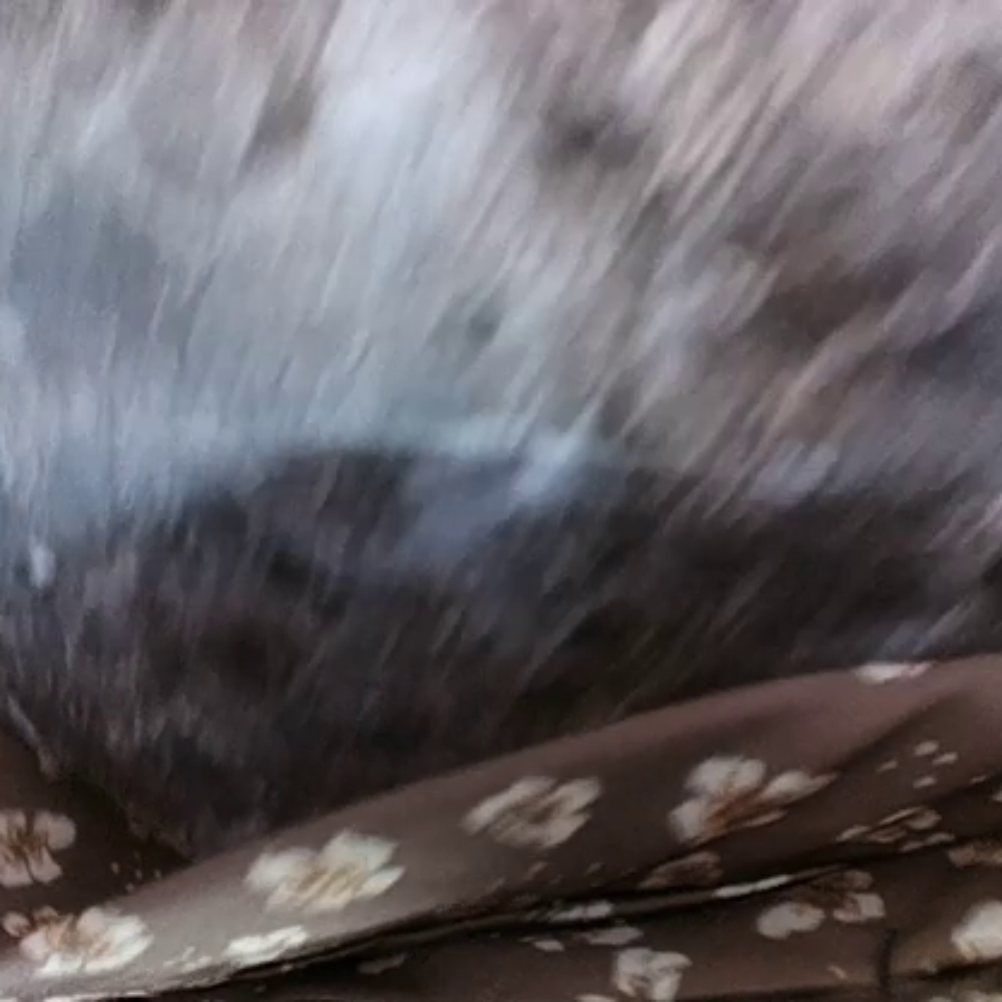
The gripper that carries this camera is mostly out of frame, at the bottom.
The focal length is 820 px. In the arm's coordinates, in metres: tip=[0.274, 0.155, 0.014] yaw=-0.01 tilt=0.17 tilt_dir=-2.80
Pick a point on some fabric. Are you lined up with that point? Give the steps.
Fabric: at (796, 914)
Going straight down, the gripper lands at: (573, 963)
Offset right in the picture ≈ 0.025 m
Offset up in the picture ≈ 0.022 m
Picture right, in the arm's axes = (cos(yaw), sin(yaw)) = (cos(-0.01), sin(-0.01)) = (1.000, -0.010)
Picture up, in the arm's axes = (-sin(yaw), cos(yaw)) = (0.010, 1.000)
Move = offset right * picture right + offset up * picture up = 0.025 * (1.000, -0.010) + 0.022 * (0.010, 1.000) = (0.025, 0.022) m
New position = tip + move = (0.274, 0.155) + (0.025, 0.022) = (0.299, 0.177) m
Distance to move = sqrt(0.025^2 + 0.022^2) = 0.033 m
Lined up (within 0.02 m)? 0.033 >= 0.02, so no
